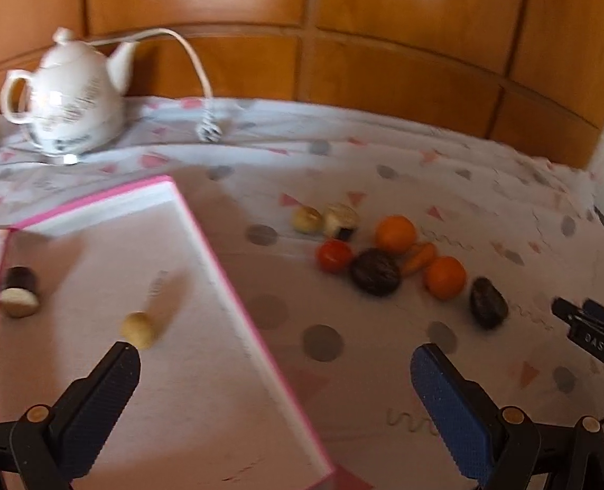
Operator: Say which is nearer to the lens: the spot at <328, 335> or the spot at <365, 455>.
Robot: The spot at <365, 455>, by the look of it.
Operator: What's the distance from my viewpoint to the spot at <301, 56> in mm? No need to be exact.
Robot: Close to 458 mm.
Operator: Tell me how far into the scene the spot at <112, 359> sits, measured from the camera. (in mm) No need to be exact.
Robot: Roughly 83 mm.
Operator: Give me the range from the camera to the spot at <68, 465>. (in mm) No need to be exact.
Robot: Close to 48 mm.
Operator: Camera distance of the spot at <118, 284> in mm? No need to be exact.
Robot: That's 229 mm.
